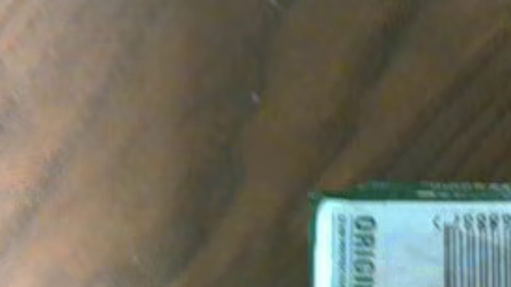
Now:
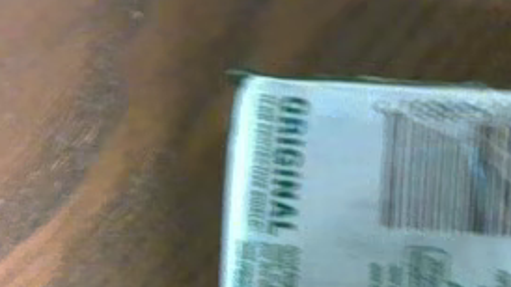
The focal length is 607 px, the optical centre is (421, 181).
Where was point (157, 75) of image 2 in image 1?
[275, 150]
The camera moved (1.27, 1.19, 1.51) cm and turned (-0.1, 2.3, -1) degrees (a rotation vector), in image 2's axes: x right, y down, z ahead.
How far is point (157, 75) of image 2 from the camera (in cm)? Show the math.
Match in image 1: (275, 150)
Lens distortion: small
Without the rotation = (275, 150) rotated by (0.1, -2.3, 1) degrees = (250, 146)
Shift in x = 250 − 157 = 93 px
Pixels from centre = 250 − 421 = -171 px
Depth = (focal length × move right − pixels from centre × move ahead) / shift = (607 × 1.27 − (-171) × 1.51) / 93 = (770.89 − (-258.21)) / 93 = 1029.1 / 93 = 11.1 cm
